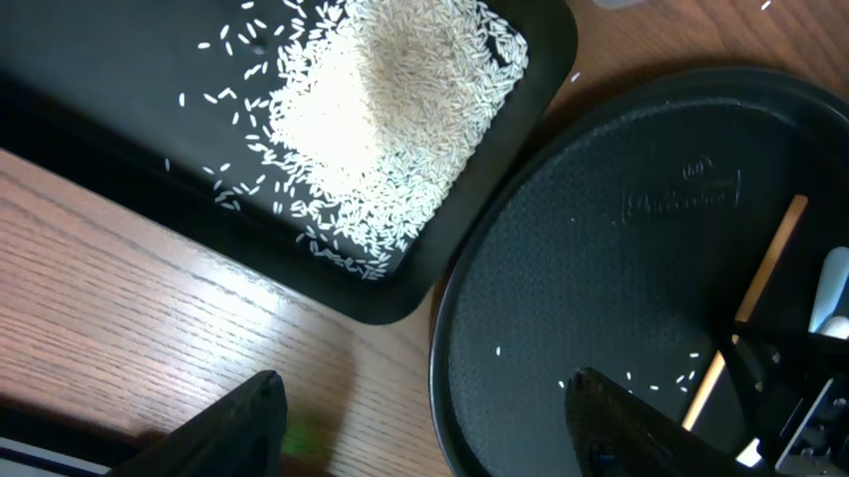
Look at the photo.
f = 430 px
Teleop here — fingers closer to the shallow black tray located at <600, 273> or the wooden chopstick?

shallow black tray

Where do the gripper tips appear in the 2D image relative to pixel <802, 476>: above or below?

above

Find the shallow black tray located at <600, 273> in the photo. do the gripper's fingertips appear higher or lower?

lower

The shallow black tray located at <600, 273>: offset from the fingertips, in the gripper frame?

right 11.5 cm; down 7.4 cm; forward 17.6 cm

